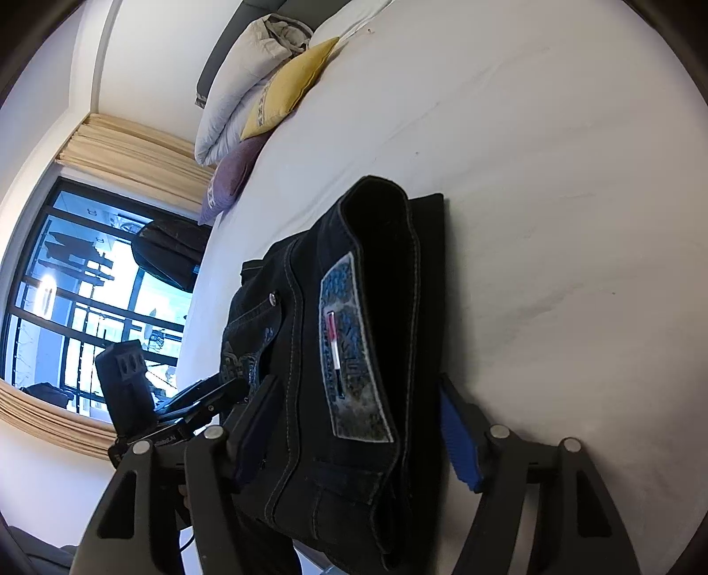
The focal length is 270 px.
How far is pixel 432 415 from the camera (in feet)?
0.357

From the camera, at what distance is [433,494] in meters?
0.100

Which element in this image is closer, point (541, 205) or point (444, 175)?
point (541, 205)

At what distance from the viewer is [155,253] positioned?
5.190 feet

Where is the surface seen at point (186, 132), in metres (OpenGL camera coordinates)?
(-1.525, 1.620, -1.829)

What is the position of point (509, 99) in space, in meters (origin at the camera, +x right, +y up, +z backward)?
(0.110, 0.143, -0.125)

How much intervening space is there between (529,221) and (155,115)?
2.896m

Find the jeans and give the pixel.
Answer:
[354,332]

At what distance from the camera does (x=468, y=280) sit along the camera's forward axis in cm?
12.7

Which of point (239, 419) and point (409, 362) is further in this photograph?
point (409, 362)

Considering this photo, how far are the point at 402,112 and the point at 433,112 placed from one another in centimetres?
5.1

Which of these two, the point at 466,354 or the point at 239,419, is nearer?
the point at 239,419

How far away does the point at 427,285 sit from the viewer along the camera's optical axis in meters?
0.131

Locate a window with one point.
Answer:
(89, 288)

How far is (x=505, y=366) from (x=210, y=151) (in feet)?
6.245

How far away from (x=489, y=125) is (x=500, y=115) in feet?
0.041

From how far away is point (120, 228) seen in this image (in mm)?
1761

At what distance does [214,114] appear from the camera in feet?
3.680

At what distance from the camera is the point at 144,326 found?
85.78 inches
